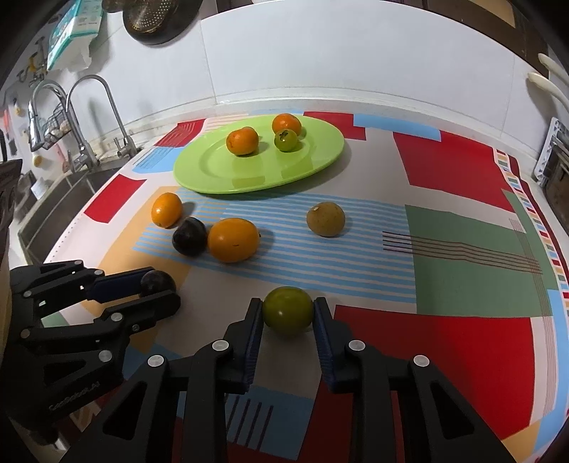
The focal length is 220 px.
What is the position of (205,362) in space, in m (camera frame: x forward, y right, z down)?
(0.066, -0.029, 0.041)

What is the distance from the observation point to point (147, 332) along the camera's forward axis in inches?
4.95

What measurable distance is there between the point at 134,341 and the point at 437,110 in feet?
1.650

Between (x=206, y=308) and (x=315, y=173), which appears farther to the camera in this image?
(x=315, y=173)

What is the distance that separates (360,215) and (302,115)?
245 millimetres

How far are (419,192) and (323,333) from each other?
18.7 cm

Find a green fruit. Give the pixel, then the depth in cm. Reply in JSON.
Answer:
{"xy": [288, 312], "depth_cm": 10.4}

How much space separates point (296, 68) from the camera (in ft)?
0.943

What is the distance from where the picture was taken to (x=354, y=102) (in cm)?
29.9

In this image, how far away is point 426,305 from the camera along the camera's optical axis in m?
0.122

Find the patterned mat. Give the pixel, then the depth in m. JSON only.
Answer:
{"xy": [462, 178], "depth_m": 0.210}

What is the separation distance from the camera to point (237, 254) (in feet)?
0.476

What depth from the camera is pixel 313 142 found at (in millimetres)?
255

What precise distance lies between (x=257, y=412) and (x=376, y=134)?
0.361 metres

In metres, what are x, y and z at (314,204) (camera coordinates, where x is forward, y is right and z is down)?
(0.194, 0.024, -0.037)

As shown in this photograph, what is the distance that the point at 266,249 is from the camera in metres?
0.165

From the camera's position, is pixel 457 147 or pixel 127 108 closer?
pixel 457 147

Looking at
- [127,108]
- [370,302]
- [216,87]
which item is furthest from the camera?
[127,108]

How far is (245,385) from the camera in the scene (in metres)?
0.064
